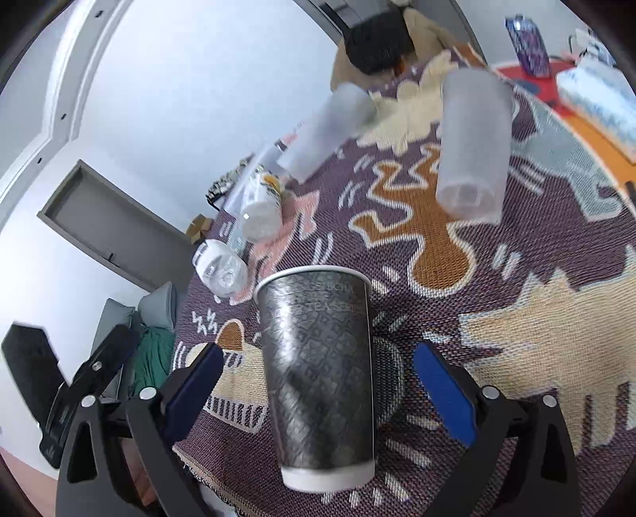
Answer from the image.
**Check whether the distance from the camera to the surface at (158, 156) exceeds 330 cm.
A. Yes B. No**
B. No

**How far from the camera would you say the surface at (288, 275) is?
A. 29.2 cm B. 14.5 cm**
B. 14.5 cm

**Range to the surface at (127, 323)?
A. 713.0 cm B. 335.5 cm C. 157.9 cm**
C. 157.9 cm

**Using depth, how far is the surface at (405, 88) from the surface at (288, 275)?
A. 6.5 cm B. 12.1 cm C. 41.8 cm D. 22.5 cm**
C. 41.8 cm

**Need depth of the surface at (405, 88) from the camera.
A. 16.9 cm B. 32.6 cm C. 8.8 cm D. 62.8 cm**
B. 32.6 cm

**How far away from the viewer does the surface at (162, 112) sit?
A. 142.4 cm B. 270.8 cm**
A. 142.4 cm

